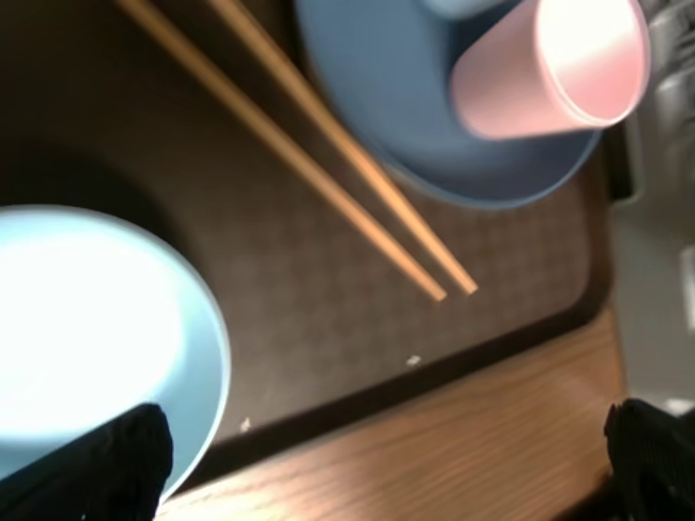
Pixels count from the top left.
**Question:** Which way in the image, up or down, should the robot move the white bowl seen at (71, 324) to put it at the pink cup seen at (550, 74)?
A. down
B. up
**Answer:** B

**Question:** If only the pink cup seen at (550, 74) can move, must it move right to line up with the gripper?
A. Yes
B. No
**Answer:** B

**Question:** If the white bowl seen at (71, 324) stays put, which way does the plate seen at (384, 45) go to reach it, right or left?
A. right
B. left
**Answer:** B

**Question:** For the white bowl seen at (71, 324) to reach the plate seen at (384, 45), which vertical direction in the image does it need to move?
A. down
B. up
**Answer:** B

**Question:** Does forward motion of 9 cm put the gripper's fingertips on the far side of the point level with the plate seen at (384, 45)?
A. Yes
B. No
**Answer:** B

